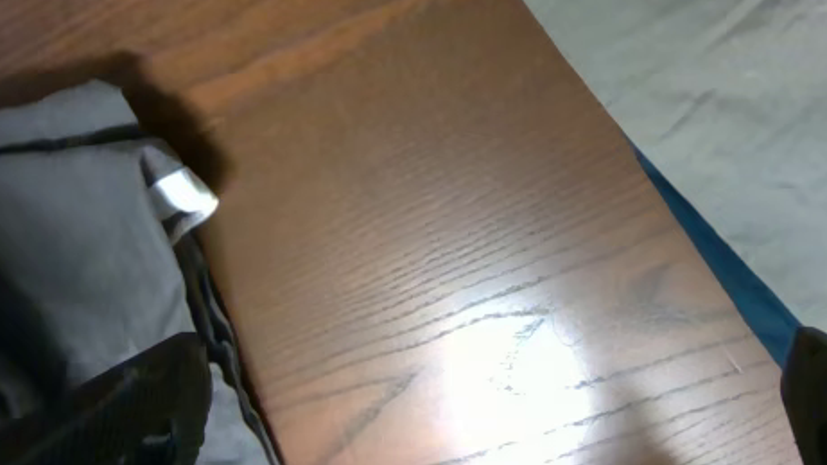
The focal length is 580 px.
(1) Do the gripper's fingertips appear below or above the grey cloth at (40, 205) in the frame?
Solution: The gripper's fingertips appear below the grey cloth at (40, 205) in the frame.
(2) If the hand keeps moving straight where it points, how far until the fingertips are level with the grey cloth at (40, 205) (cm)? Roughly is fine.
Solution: 22 centimeters or so.
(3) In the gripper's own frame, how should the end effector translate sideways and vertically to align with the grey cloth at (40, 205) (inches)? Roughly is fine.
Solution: It's 10 inches left and 4 inches down in the gripper's frame.
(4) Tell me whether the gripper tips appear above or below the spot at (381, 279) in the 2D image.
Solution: In the 2D image, the gripper tips are below the spot at (381, 279).
